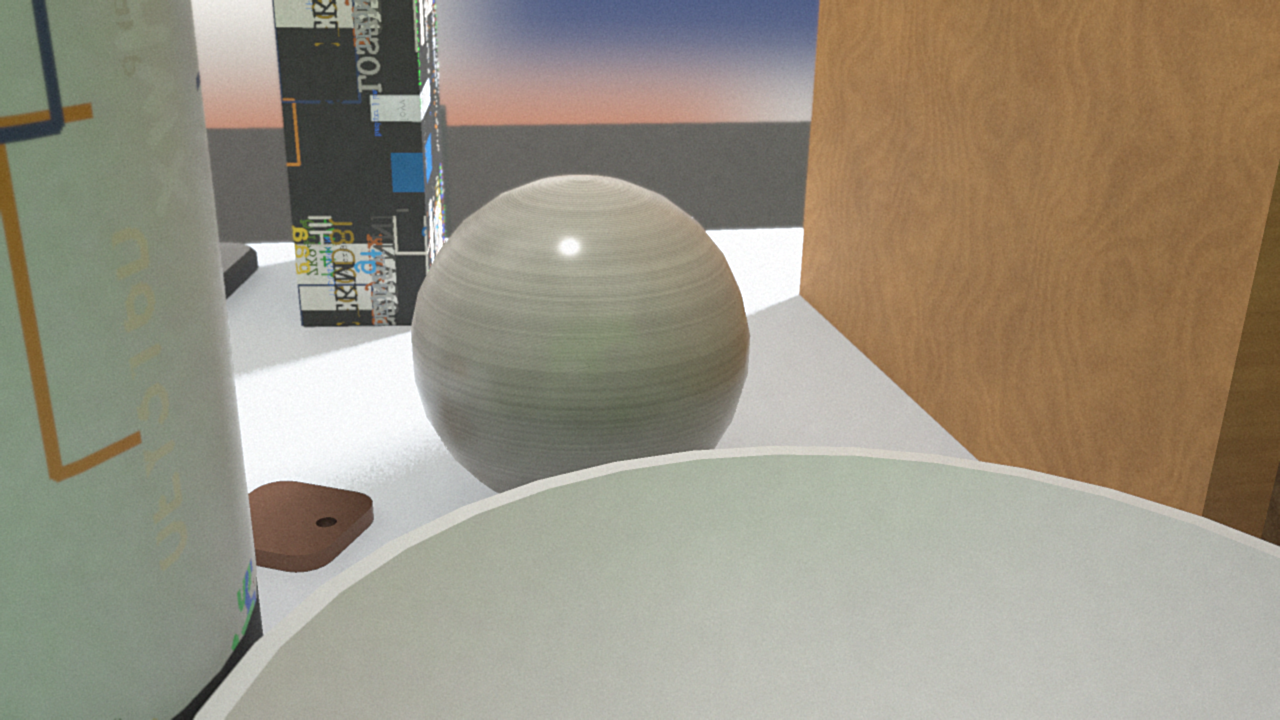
the spot at pixel (623, 677) depth (from camera) (millimetres) = 161
the spot at pixel (93, 112) depth value (millimetres) = 94
farther from camera (the spot at pixel (1166, 704) vs the ball at (577, 332)) = ball at (577, 332)
3D distance between the ball at (577, 332) and the spot at pixel (1166, 704) (millimetres) = 105
the spot at pixel (1139, 569) z distance from camera (millimetres) = 160
true distance the spot at pixel (93, 112) to the spot at pixel (1139, 569) (millimetres) = 140
the spot at pixel (306, 252) z-depth (millimetres) = 328
the spot at pixel (184, 571) depth (millimetres) = 113
